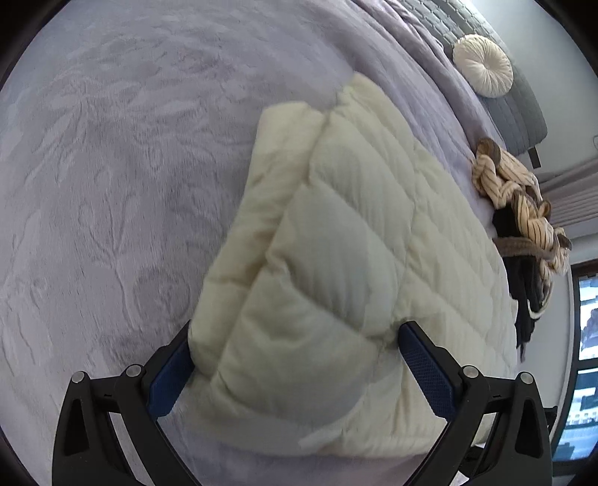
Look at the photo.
Is pixel x=390, y=334 nearer the camera than pixel x=417, y=348 is? Answer: Nope.
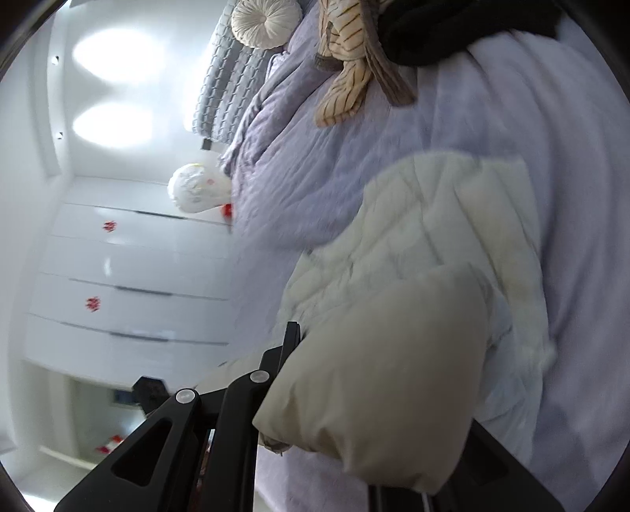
Is pixel x=317, y=205 nearer the camera than pixel x=200, y=238 is? Answer: Yep.
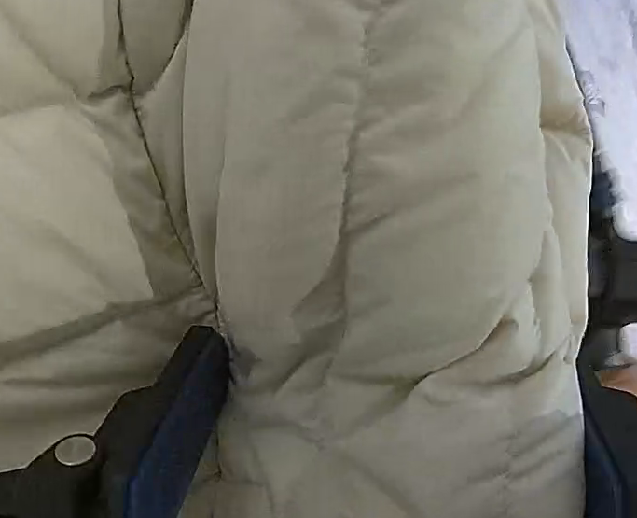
Is pixel x=607, y=87 nearer the camera than pixel x=485, y=7 is? Answer: Nope.
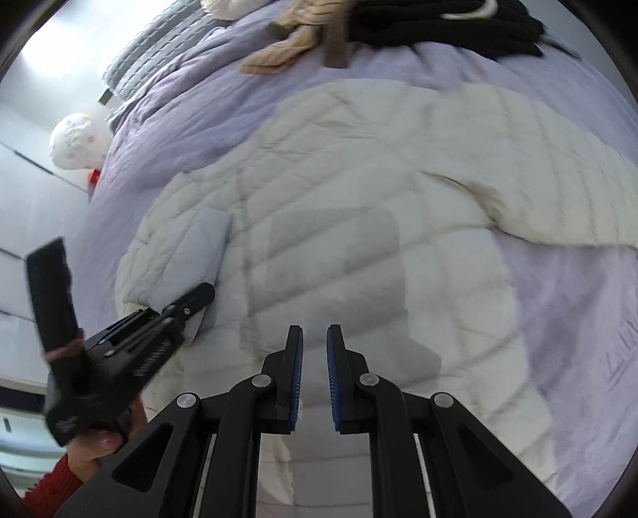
Is pixel x=170, y=141 nearer the camera than pixel x=211, y=201 is? Answer: Nope.
